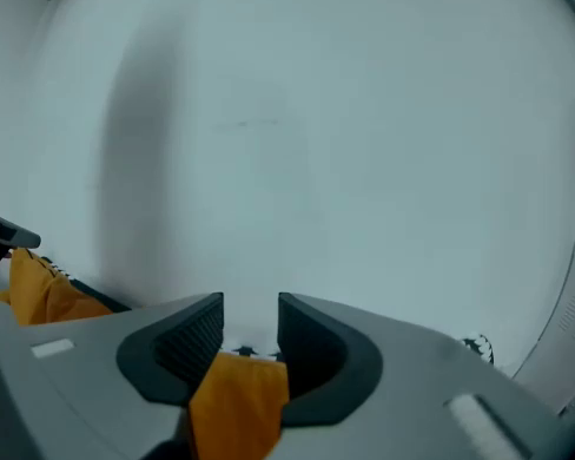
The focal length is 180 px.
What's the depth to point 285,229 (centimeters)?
24.6 centimeters.
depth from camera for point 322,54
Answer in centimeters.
17.8 centimeters.
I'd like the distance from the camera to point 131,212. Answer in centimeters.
26.1 centimeters.
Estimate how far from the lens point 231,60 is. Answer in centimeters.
18.4 centimeters.
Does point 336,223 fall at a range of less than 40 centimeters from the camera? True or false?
True.
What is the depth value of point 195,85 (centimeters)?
19.6 centimeters.
